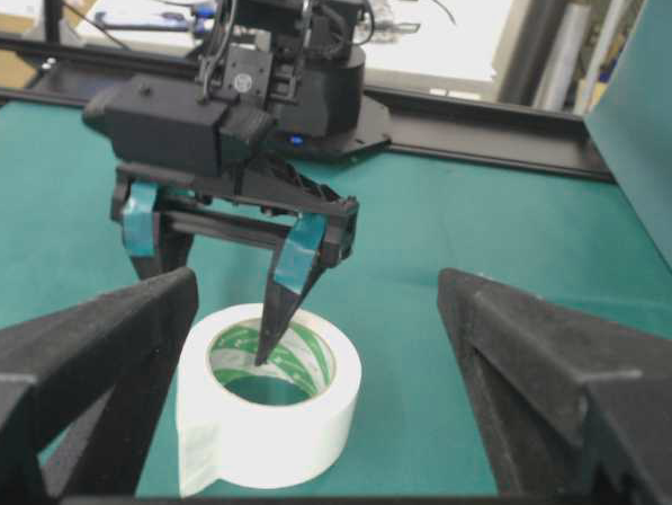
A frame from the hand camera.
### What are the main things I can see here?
There is a white roll of tape, a black robot arm with a gripper, and a green work surface, with dark gripper jaws at the left and right edges.

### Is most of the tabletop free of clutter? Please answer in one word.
Yes

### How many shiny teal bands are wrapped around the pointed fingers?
Two bands

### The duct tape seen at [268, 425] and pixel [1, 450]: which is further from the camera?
duct tape seen at [268, 425]

